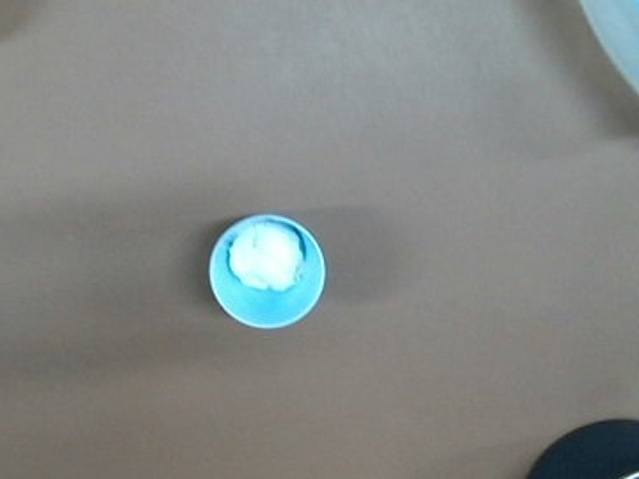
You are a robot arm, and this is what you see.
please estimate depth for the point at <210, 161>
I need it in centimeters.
approx. 53 cm
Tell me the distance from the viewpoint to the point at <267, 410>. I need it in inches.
approx. 22 in
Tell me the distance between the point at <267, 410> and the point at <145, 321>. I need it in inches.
approx. 5 in
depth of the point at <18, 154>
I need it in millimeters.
approx. 512 mm
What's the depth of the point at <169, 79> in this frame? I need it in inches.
approx. 20 in
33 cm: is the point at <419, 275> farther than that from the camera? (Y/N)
Y
